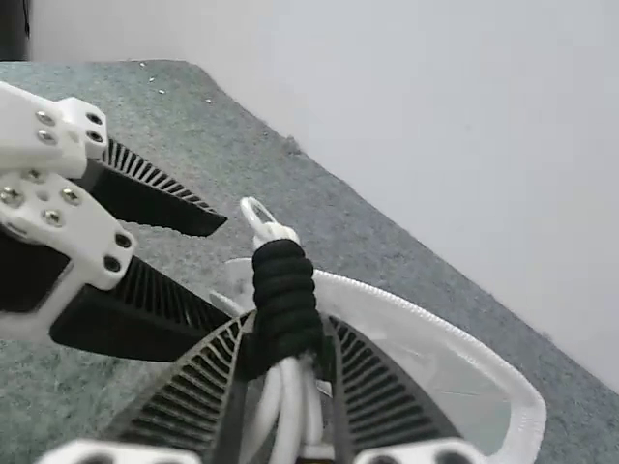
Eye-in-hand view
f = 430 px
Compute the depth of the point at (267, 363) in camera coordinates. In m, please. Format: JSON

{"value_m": 0.117}

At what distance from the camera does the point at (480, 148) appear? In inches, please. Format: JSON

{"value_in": 18.0}

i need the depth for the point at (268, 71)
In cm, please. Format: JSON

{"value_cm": 61.7}

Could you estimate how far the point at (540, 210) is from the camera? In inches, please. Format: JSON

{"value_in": 17.2}

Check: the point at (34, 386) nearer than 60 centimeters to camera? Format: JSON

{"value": true}

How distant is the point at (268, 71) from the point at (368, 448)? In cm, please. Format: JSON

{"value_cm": 60.6}

